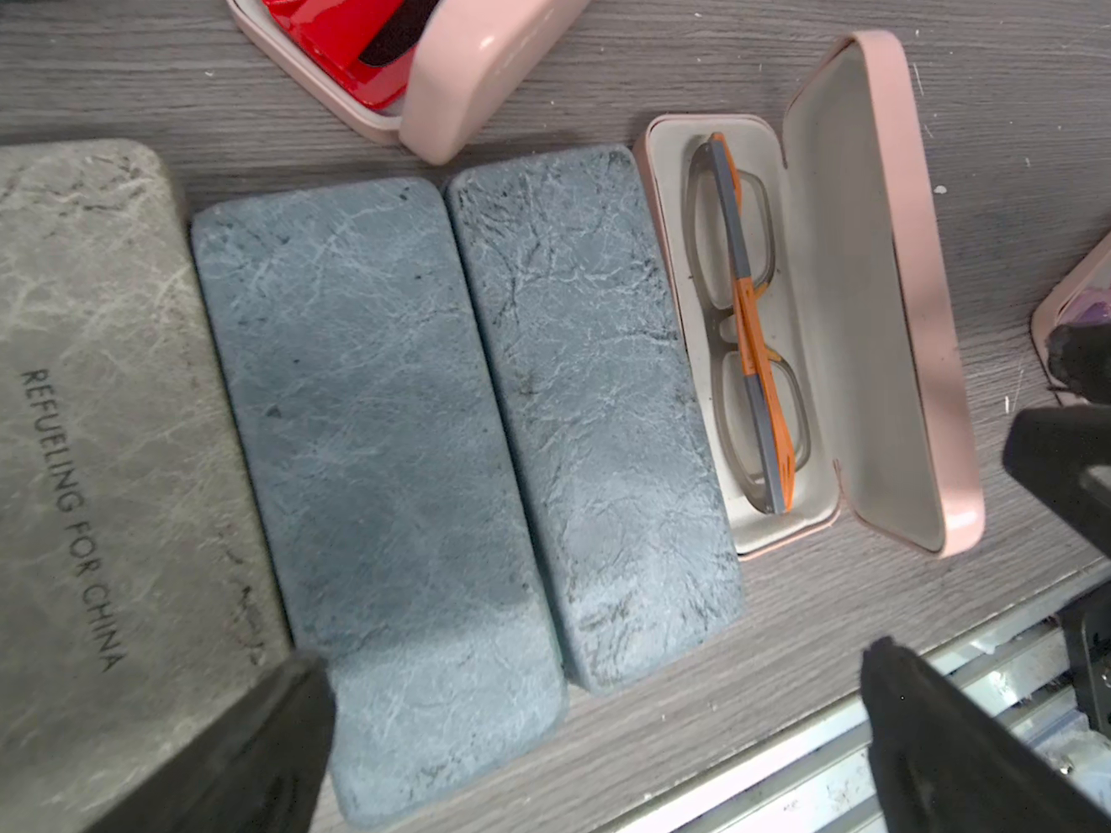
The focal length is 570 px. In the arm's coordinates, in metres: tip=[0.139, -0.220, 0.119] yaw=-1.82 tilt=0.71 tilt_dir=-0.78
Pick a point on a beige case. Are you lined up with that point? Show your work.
Beige case: pixel (20, 447)
Spot straight below the gripper: (489, 589)
Error right in the picture ≈ -0.104 m
Error up in the picture ≈ 0.037 m
Picture right, in the arm's axes = (cos(yaw), sin(yaw)) = (cos(-1.82), sin(-1.82)) = (-0.247, -0.969)
Picture up, in the arm's axes = (-sin(yaw), cos(yaw)) = (0.969, -0.247)
Move = error right × picture right + error up × picture up = -0.104 × (-0.247, -0.969) + 0.037 × (0.969, -0.247) = (0.062, 0.092) m
Target = tip + move = (0.139, -0.220) + (0.062, 0.092) = (0.201, -0.128) m
Distance to move = √(0.062² + 0.092²) = 0.111 m
Lined up (within 0.02 m)? 0.111 ≥ 0.02, so no
